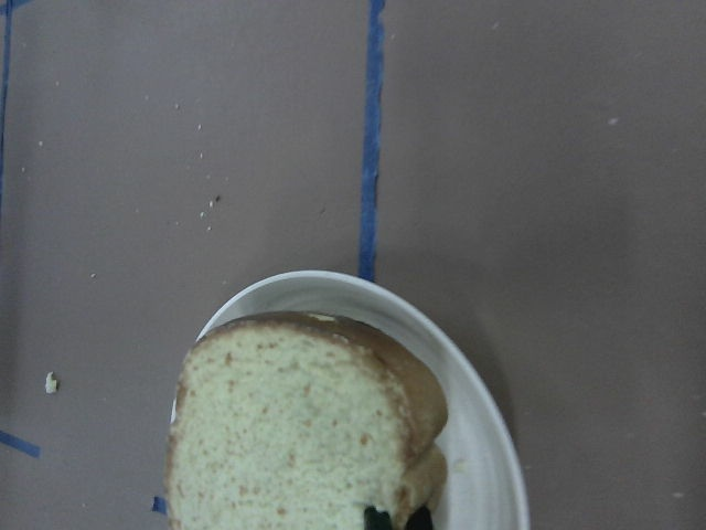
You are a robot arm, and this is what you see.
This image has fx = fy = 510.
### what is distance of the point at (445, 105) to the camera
About 24.4 centimetres

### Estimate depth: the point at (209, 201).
About 32.8 centimetres

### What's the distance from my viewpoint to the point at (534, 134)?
About 22.2 centimetres

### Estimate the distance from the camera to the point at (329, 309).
About 26.0 centimetres

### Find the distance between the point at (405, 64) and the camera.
About 25.6 centimetres

